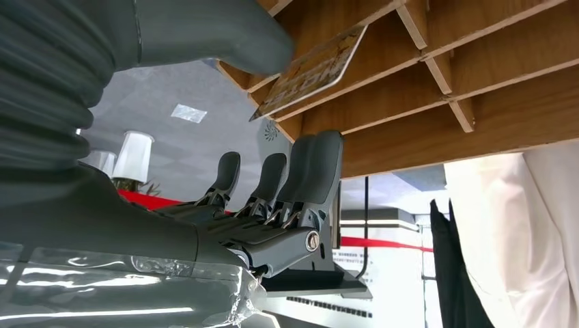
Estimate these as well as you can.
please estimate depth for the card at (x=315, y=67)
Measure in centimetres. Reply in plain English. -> The estimated depth of the card at (x=315, y=67) from the camera is 14.0 centimetres.
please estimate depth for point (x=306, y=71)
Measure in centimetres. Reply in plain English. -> The estimated depth of point (x=306, y=71) from the camera is 14.5 centimetres.
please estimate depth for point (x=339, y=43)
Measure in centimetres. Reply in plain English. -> The estimated depth of point (x=339, y=43) from the camera is 14.1 centimetres.
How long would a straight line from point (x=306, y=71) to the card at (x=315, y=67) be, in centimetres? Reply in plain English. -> The 3D distance between point (x=306, y=71) and the card at (x=315, y=67) comes to 0.7 centimetres.
